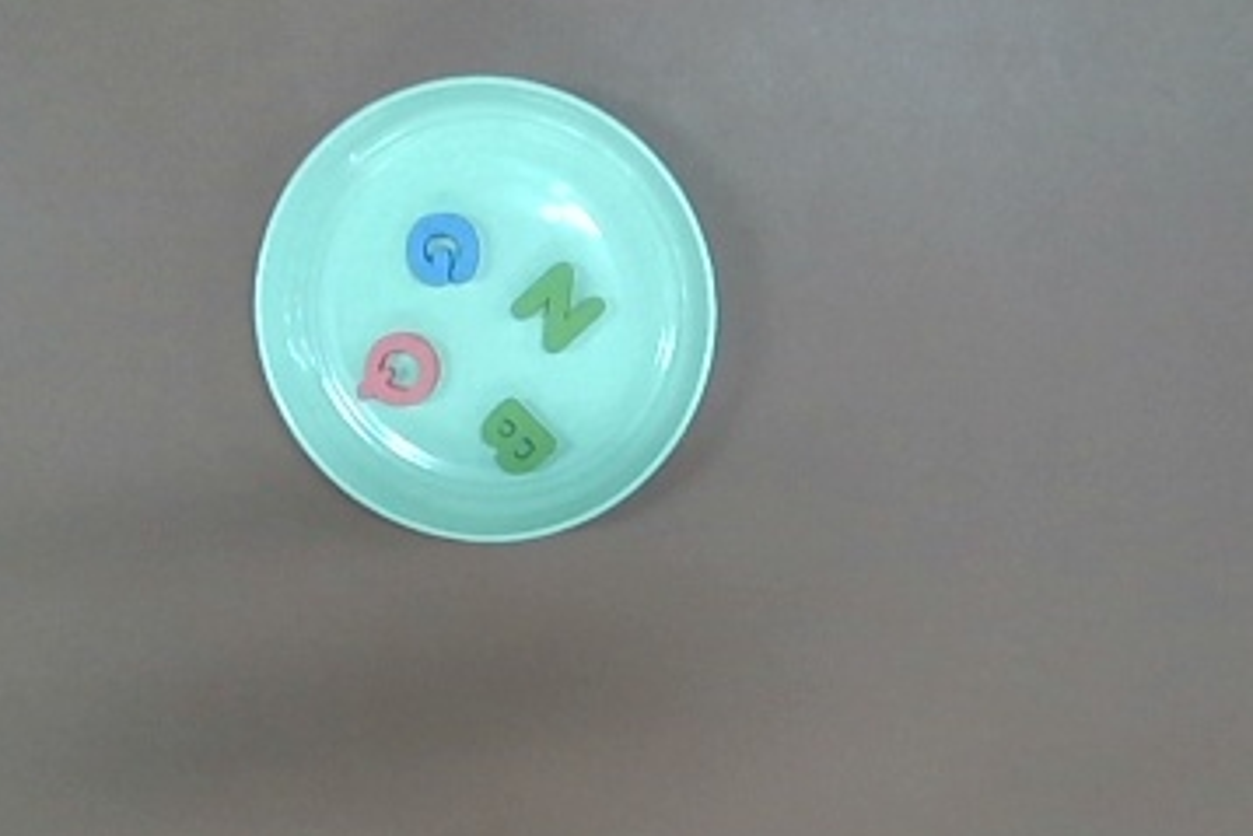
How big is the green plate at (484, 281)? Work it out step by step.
Physical size ~ 19.8 cm
Opposite edges: (486, 78), (486, 540)
Size in pixels = 540 - 78 = 462 px
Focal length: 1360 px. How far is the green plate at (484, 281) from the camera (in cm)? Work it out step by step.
Depth = focal length * physical size / size in pixels = 1360 * 19.8 / 462 = 58.3 cm
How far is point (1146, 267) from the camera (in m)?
0.593
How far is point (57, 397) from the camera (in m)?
0.616
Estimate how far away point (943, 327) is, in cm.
60.1
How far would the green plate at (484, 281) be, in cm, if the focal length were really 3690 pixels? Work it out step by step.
Depth = focal length * physical size / size in pixels = 3690 * 19.8 / 462 = 158.1 cm
